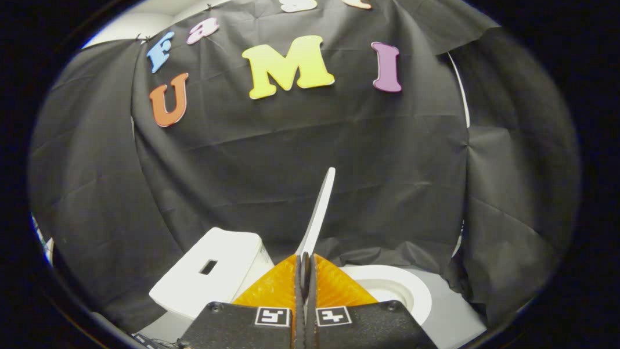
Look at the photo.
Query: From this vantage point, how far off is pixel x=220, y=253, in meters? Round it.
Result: 0.42 meters
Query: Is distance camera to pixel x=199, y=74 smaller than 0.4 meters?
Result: nope
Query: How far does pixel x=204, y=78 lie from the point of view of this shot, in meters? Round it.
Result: 0.76 meters
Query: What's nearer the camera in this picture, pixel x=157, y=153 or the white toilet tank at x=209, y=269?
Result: the white toilet tank at x=209, y=269
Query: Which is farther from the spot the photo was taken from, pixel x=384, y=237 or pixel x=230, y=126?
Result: pixel x=384, y=237
